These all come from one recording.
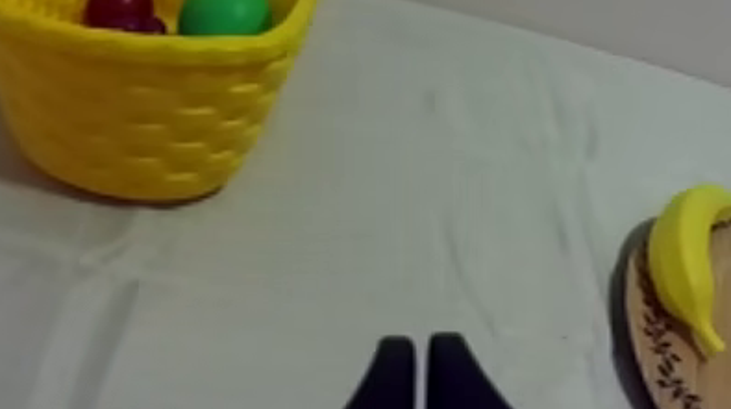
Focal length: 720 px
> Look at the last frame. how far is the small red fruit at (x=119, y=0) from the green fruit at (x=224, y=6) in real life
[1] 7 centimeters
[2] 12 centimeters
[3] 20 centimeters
1
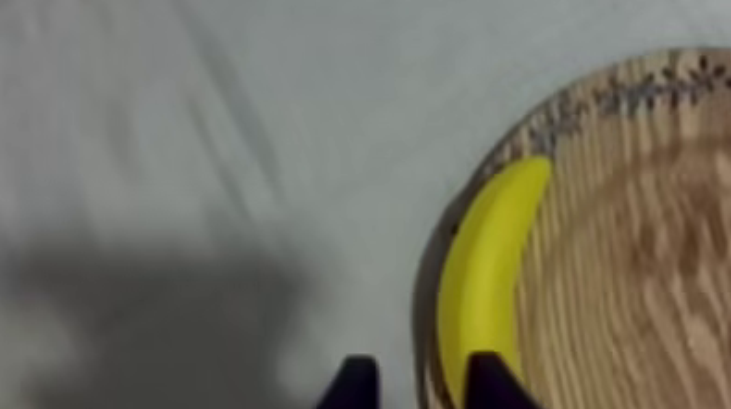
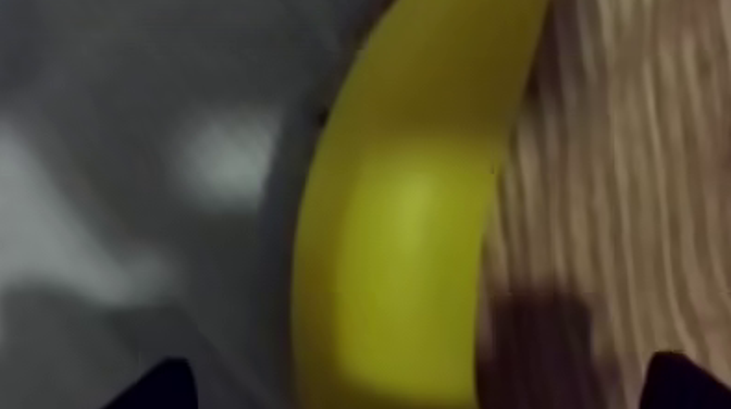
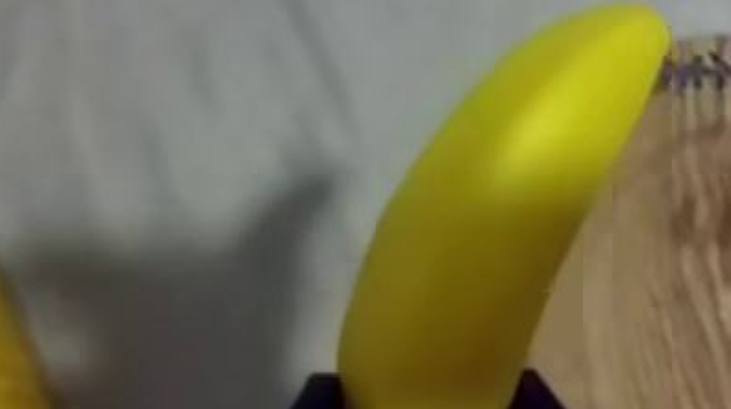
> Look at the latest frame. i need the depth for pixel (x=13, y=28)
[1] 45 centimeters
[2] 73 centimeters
1
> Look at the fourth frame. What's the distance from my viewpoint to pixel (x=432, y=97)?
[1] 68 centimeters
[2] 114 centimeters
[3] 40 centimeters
3
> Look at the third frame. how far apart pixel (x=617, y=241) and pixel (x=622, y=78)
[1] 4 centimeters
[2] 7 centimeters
1
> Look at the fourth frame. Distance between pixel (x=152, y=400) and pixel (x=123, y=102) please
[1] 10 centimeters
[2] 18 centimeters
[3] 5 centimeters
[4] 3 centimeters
2
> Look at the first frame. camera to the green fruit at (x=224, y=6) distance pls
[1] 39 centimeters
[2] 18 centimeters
1
